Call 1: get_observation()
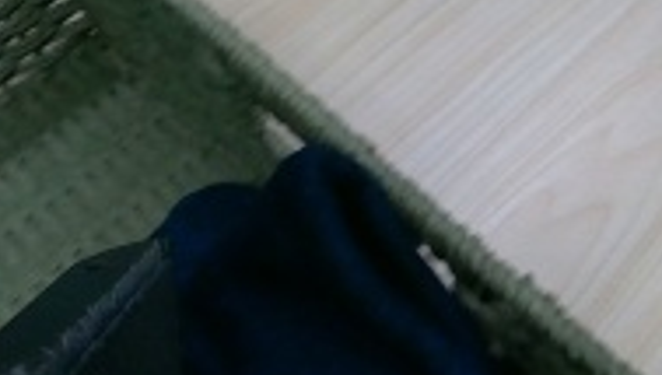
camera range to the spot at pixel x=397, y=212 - 16.9 cm
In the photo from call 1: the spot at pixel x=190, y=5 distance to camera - 20.5 cm
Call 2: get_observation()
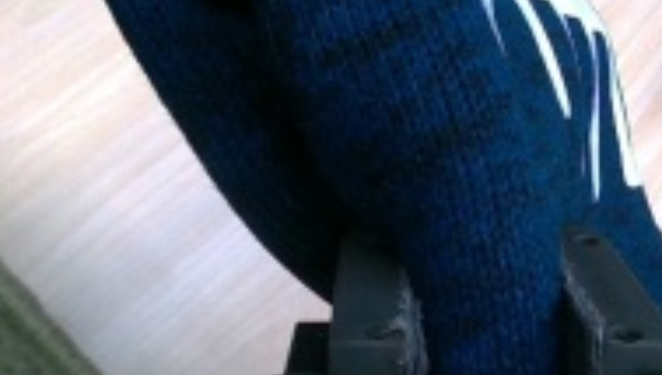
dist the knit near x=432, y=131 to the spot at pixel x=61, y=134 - 38.2 cm
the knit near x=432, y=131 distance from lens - 8.5 cm
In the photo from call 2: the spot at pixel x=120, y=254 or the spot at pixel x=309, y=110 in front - the spot at pixel x=309, y=110
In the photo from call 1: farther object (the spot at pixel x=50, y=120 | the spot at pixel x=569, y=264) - the spot at pixel x=50, y=120
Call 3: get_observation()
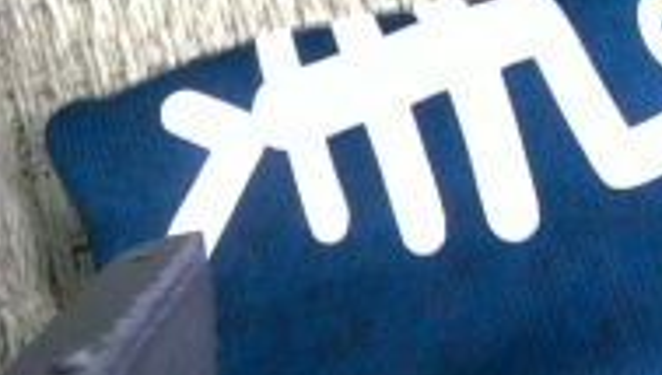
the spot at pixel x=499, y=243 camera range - 18.9 cm
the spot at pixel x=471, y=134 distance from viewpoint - 19.7 cm
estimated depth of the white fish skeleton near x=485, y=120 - 19.8 cm
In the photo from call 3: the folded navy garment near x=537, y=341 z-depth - 17.8 cm
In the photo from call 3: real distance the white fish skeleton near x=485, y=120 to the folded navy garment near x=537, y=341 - 5.9 cm
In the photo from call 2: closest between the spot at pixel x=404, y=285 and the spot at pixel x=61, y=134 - the spot at pixel x=404, y=285
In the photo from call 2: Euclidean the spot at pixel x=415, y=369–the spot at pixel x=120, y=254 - 34.4 cm
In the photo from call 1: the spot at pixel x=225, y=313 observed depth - 17.8 cm
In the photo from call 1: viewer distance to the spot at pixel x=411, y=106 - 32.7 cm
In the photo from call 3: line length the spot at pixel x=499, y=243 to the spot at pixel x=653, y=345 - 4.5 cm
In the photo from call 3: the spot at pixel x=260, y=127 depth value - 19.9 cm
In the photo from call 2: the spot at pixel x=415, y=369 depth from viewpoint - 8.1 cm
